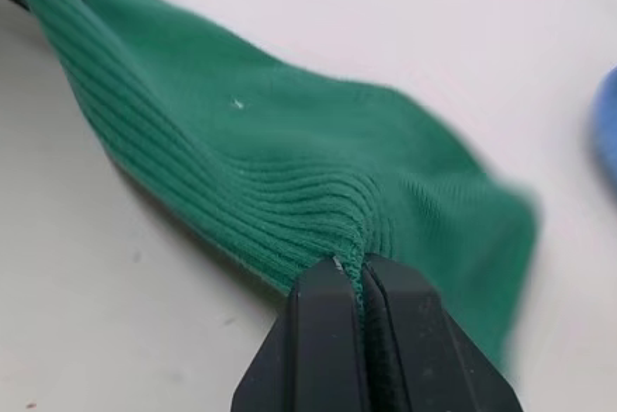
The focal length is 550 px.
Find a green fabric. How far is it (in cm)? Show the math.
Location: (293, 168)
Edge pixels: (56, 53), (522, 280)
Span in the image = sqrt((522 - 56)^2 + (280 - 53)^2) = 518 px
Actual span: about 13.5 cm
Depth = focal length * actual span / span in the image = 550 * 13.5 / 518 = 14.3 cm
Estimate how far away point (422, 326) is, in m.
0.07
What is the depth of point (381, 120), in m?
0.16
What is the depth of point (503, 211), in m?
0.15
